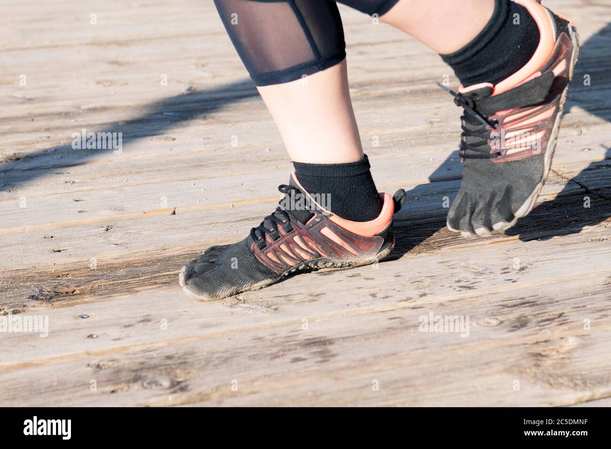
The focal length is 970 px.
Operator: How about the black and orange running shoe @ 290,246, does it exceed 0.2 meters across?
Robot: no
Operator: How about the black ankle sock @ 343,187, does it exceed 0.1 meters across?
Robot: no
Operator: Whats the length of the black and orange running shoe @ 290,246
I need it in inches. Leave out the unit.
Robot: 10.0
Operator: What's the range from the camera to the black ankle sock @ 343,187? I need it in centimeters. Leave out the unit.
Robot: 101.5
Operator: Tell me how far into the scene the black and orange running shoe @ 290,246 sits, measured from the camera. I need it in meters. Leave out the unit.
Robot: 1.029
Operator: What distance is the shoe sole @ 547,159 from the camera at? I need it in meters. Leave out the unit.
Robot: 0.990
